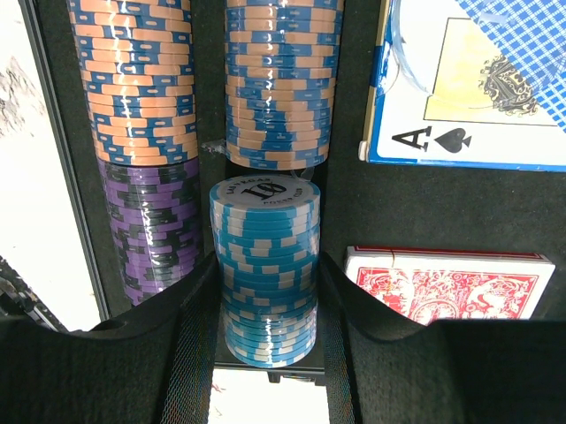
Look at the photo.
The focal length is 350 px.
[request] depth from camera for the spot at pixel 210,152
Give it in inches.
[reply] About 5.4 inches
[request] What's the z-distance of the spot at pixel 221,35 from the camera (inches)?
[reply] About 4.6 inches
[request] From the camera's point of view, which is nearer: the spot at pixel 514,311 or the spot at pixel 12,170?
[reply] The spot at pixel 514,311
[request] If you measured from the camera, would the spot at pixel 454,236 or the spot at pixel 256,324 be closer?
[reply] The spot at pixel 256,324
